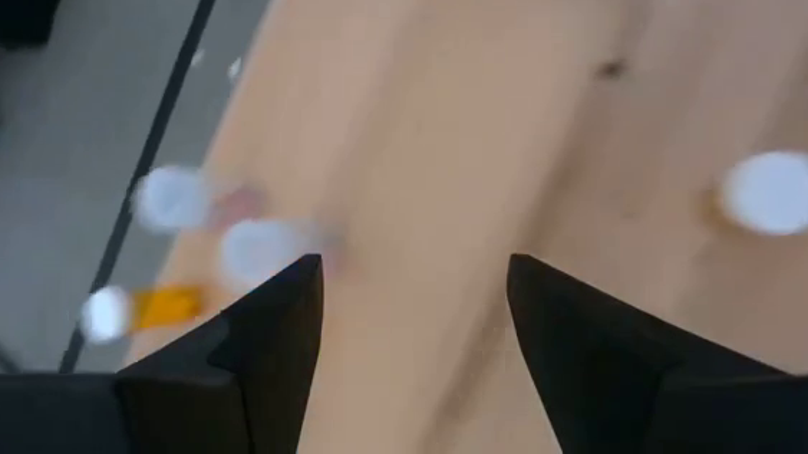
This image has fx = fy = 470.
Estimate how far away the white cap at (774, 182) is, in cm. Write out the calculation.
True size ≈ 4.5 cm
Edges: (774, 151), (774, 234)
Size in pixels = 234 - 151 = 83 px
Distance = focal length * true size / size in pixels = 470 * 4.5 / 83 = 25.5 cm
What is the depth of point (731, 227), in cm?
30.6
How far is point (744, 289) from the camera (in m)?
0.300
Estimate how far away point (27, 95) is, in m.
1.941
